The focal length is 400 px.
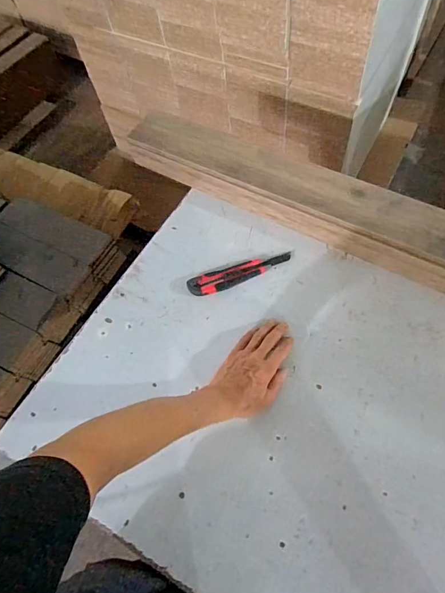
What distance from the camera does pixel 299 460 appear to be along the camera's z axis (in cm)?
57.7

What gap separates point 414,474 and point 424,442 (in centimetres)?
4.6

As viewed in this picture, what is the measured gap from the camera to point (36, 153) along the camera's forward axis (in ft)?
7.11

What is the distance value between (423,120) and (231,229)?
5.666 ft

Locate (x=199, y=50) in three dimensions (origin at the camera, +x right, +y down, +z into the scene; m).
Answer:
(-0.067, -0.716, 1.117)

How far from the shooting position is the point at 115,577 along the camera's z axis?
1.677ft

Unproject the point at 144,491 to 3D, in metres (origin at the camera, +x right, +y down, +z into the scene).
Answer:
(-0.109, 0.273, 0.581)

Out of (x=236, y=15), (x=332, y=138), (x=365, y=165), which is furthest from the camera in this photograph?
(x=365, y=165)

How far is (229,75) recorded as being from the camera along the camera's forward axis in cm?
112.4

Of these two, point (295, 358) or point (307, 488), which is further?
point (295, 358)

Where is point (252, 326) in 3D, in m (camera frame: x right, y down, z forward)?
(0.052, 0.049, 0.673)

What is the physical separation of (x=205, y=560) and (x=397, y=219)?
0.58m

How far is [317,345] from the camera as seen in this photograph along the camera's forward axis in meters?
0.65

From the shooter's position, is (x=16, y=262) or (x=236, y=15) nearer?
(x=236, y=15)

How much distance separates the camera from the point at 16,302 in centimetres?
120.6

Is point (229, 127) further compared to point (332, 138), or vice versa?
point (229, 127)

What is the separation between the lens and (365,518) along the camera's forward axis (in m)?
0.54

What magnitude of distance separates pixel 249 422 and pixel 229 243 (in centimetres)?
32.2

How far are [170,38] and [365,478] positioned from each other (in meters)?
1.22

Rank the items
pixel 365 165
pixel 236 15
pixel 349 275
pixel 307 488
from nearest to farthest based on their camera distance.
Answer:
1. pixel 307 488
2. pixel 349 275
3. pixel 236 15
4. pixel 365 165

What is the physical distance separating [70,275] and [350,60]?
3.137ft

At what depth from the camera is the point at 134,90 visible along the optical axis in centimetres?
142.5

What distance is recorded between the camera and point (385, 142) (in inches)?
66.98
